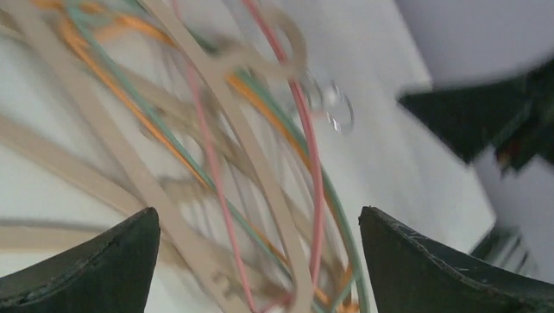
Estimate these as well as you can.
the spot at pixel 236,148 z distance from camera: 35 centimetres
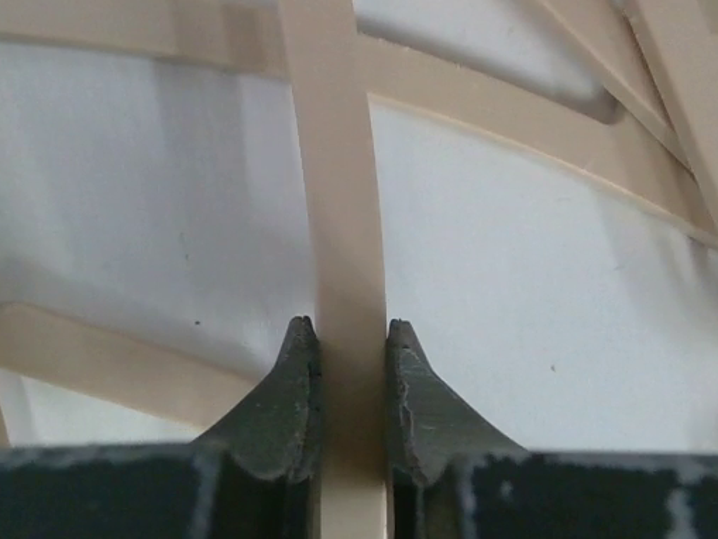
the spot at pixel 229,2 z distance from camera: 14 centimetres
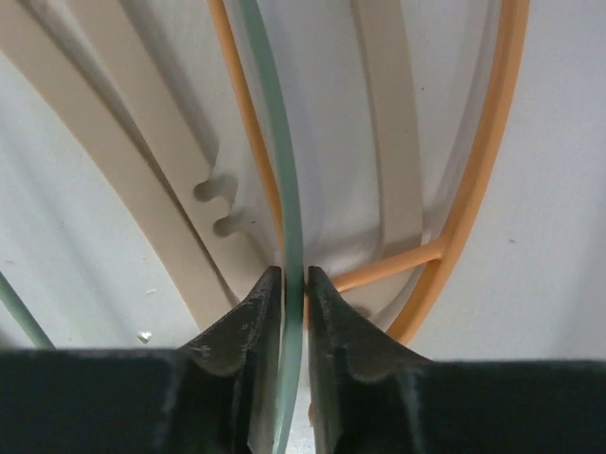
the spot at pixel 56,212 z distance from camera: 15 centimetres
